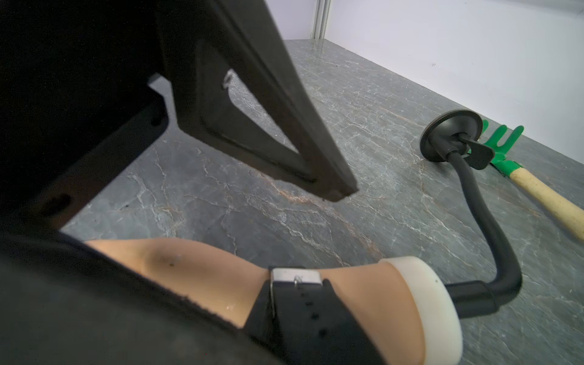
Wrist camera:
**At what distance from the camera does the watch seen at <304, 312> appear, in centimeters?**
6.3 centimeters

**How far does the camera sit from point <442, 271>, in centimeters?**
16.4 centimeters

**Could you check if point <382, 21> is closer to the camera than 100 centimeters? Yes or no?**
Yes

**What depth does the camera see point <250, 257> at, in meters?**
0.156 meters

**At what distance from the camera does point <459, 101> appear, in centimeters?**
42.4 centimeters

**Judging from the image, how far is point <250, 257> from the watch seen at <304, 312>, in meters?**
0.102 meters

